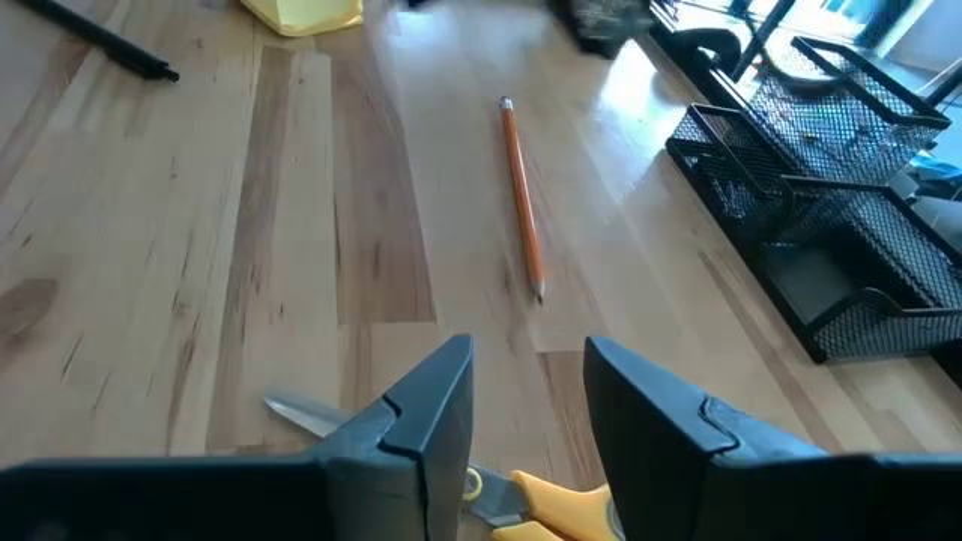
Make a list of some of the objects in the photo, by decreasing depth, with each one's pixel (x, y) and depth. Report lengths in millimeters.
black mesh desk organizer: [851, 269], 344 mm
black mesh desk organizer: [865, 131], 310 mm
orange pencil: [523, 206], 289 mm
black pen: [117, 48], 276 mm
orange-handled scissors: [519, 507], 174 mm

